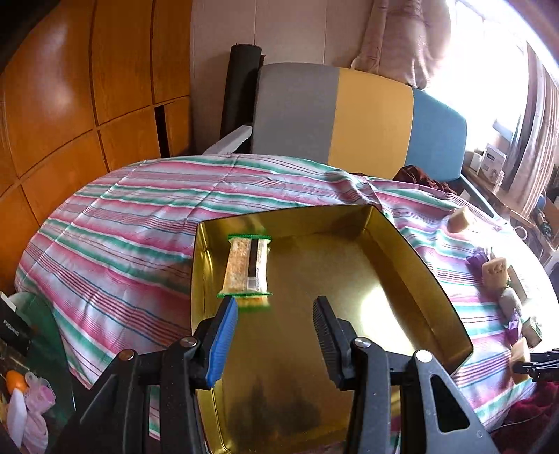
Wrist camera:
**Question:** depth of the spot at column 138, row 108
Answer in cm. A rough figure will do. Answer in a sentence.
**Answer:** In camera coordinates, the spot at column 138, row 108 has a depth of 69cm.

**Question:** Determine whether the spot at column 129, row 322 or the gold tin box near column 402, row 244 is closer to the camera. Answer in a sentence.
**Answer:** In the comparison between the spot at column 129, row 322 and the gold tin box near column 402, row 244, the closer to the camera is the spot at column 129, row 322.

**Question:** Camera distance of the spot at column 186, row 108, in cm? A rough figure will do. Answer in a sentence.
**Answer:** In camera coordinates, the spot at column 186, row 108 has a depth of 104cm.

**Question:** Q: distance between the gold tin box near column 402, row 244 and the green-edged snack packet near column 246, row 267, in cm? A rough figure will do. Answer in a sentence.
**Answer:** The distance separating the gold tin box near column 402, row 244 and the green-edged snack packet near column 246, row 267 is roughly 21cm.

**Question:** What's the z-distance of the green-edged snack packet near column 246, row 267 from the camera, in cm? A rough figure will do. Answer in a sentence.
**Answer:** The range from the camera to the green-edged snack packet near column 246, row 267 is 26cm.

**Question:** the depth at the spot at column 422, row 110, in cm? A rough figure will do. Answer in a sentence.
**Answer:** The distance between the lens and the spot at column 422, row 110 is 69cm.

